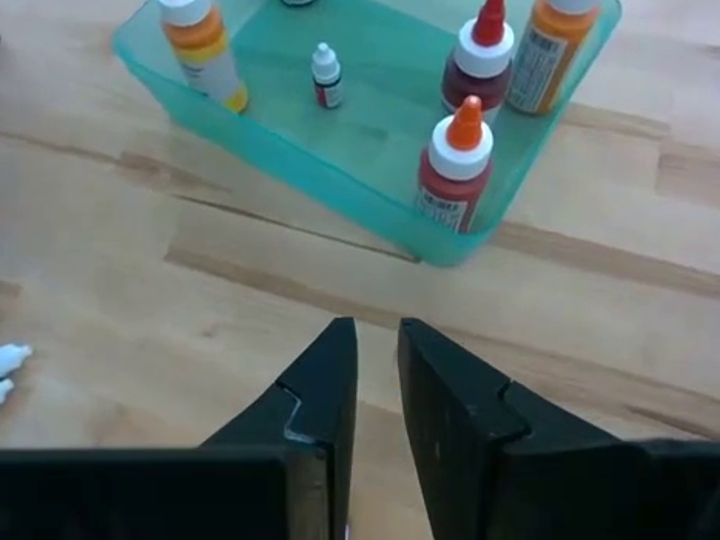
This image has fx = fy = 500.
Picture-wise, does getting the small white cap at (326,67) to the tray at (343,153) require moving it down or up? down
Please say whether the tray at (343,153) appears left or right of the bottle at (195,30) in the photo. right
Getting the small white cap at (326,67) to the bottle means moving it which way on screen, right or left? left
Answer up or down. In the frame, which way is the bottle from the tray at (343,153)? up
